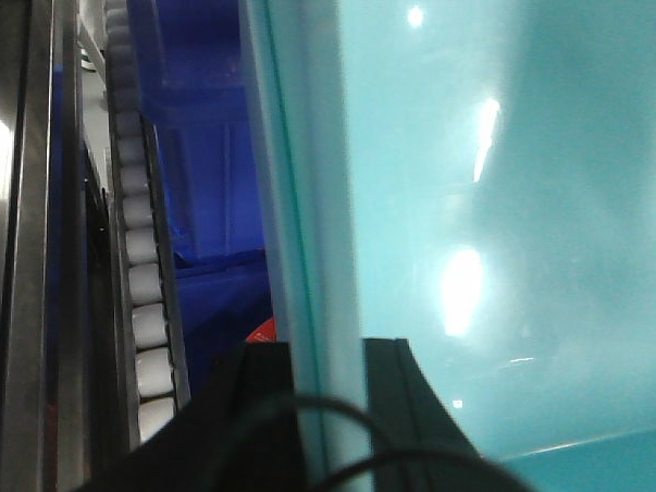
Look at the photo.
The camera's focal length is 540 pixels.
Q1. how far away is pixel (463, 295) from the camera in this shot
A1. 20.6 centimeters

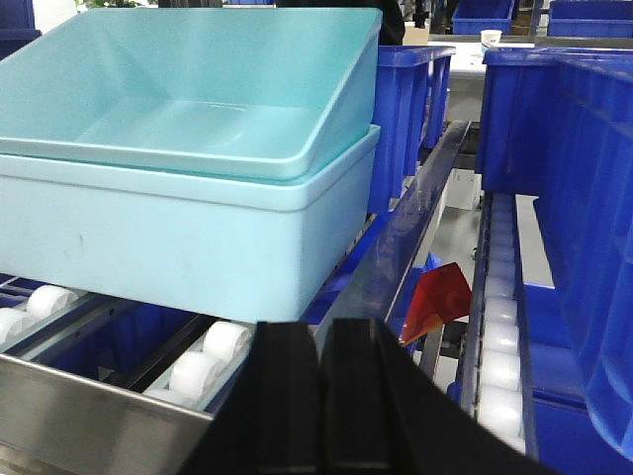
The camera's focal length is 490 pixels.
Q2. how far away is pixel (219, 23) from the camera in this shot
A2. 49.1 centimeters

